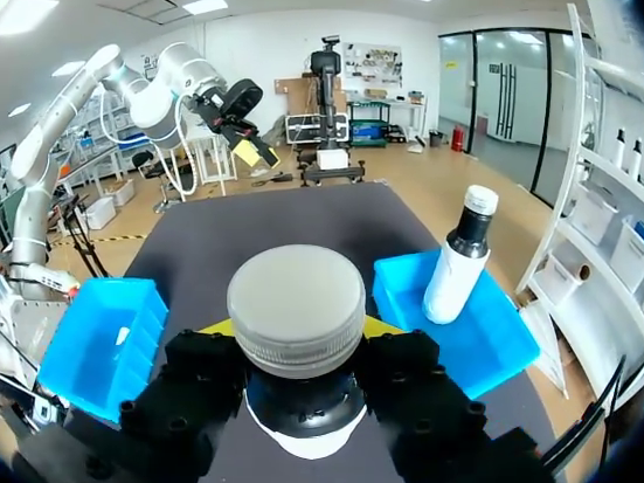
which is nearer, the spot at (421, 256) or the spot at (112, 130)
Return JSON. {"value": "spot at (421, 256)"}
How far away does the spot at (489, 153) sit from the point where this was shot, in feet? Return JSON. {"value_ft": 10.2}
The spot at (489, 153) from the spot at (316, 143), distance, in feet? Return JSON. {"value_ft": 9.1}
Please identify which of the spot at (271, 142) and the spot at (320, 329) is nearest the camera. Return JSON. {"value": "spot at (320, 329)"}
Report the depth value at the spot at (281, 90). (in feet) Return JSON. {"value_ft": 11.1}
